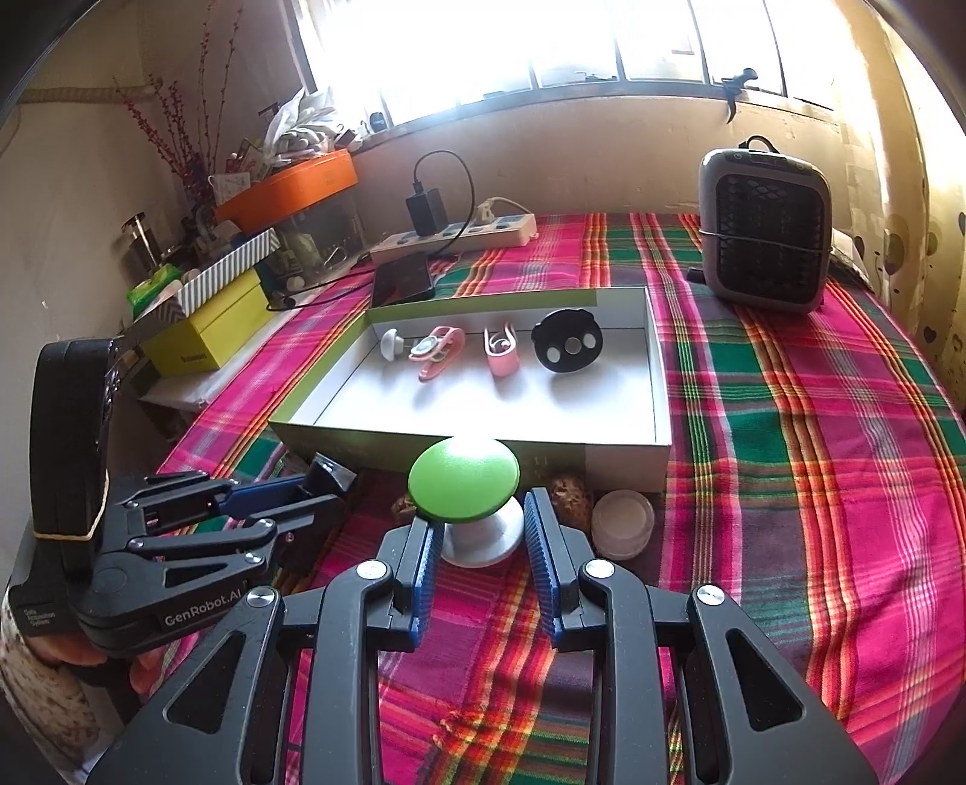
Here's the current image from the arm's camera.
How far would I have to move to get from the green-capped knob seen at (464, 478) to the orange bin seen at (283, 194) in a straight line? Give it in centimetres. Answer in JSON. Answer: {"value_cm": 59.5}
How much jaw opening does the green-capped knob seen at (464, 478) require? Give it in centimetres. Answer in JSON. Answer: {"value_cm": 3.2}
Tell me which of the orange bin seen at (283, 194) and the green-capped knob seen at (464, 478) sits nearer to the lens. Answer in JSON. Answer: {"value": "green-capped knob"}
